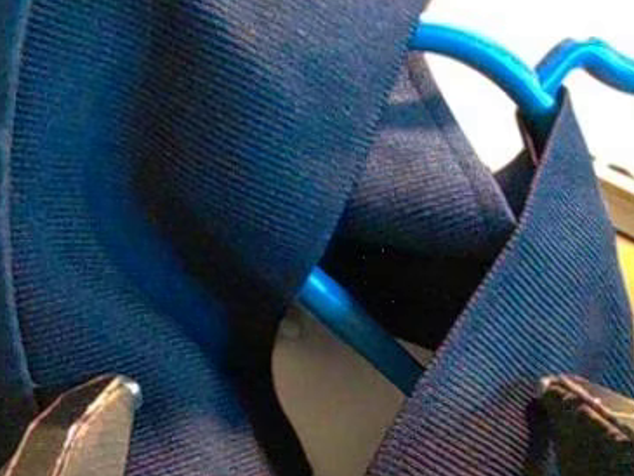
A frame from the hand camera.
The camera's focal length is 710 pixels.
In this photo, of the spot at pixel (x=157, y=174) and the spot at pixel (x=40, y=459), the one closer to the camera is the spot at pixel (x=40, y=459).
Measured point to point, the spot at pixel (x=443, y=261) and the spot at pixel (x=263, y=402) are 0.040 meters apart.
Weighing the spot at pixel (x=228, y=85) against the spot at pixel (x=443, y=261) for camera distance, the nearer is the spot at pixel (x=228, y=85).
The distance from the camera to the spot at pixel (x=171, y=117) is 0.104 meters.
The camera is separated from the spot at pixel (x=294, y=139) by 0.103 meters.
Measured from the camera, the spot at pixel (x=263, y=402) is 0.119 meters away.
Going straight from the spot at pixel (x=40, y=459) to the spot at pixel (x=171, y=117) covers 0.052 meters.
